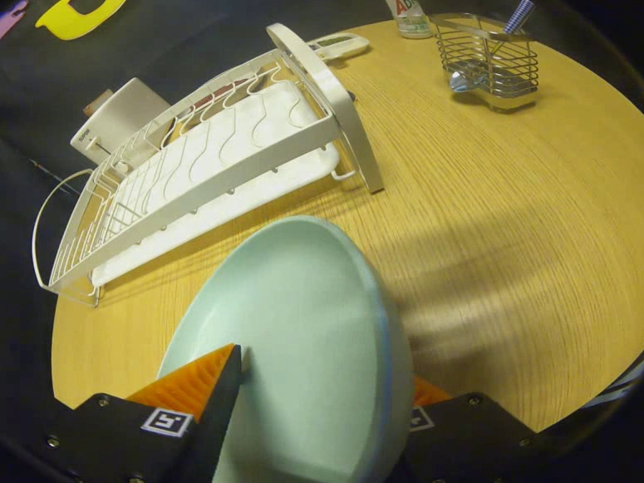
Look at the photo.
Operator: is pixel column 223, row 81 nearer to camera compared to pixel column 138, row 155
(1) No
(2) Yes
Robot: (2) Yes
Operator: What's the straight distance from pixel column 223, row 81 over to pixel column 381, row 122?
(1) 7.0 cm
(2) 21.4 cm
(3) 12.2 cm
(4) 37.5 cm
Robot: (2) 21.4 cm
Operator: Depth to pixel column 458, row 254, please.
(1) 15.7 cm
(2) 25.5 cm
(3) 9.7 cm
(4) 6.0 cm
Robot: (1) 15.7 cm
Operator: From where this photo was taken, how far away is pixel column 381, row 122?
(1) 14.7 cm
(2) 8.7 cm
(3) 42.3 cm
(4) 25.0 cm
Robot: (4) 25.0 cm
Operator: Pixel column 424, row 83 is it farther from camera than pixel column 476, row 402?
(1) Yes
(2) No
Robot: (1) Yes
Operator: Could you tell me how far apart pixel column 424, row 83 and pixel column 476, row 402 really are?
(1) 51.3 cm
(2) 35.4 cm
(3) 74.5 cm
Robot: (2) 35.4 cm
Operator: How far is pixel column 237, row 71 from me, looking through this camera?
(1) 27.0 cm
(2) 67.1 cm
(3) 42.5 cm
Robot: (1) 27.0 cm
